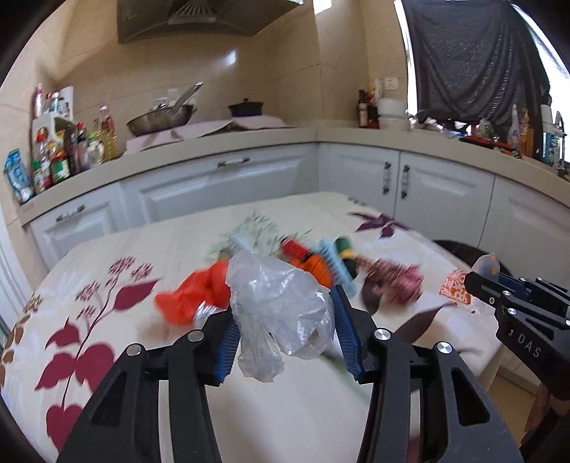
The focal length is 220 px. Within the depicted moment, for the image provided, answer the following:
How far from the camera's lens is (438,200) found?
576mm

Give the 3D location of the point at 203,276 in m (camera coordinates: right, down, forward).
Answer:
(-0.083, 0.037, 0.203)

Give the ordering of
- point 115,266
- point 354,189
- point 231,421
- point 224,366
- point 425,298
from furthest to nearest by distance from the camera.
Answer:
point 354,189, point 115,266, point 425,298, point 231,421, point 224,366

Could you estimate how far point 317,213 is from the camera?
43.6 centimetres

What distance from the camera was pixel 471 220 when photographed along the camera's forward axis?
497 millimetres

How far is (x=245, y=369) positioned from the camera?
0.096 metres

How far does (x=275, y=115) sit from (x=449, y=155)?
1.080 meters

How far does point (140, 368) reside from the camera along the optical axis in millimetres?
53

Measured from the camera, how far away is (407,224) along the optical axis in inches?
27.54

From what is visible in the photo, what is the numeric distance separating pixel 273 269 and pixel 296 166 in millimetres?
850

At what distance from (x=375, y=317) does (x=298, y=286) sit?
0.447ft

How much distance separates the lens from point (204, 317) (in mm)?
175

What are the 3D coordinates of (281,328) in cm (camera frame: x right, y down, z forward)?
(-0.3, 3.9, 9.1)

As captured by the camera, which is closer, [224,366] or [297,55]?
[224,366]

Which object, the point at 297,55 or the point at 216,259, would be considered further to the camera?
the point at 297,55

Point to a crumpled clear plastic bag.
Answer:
[278,303]

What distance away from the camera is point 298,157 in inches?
34.51

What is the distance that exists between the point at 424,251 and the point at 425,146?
44.2 cm
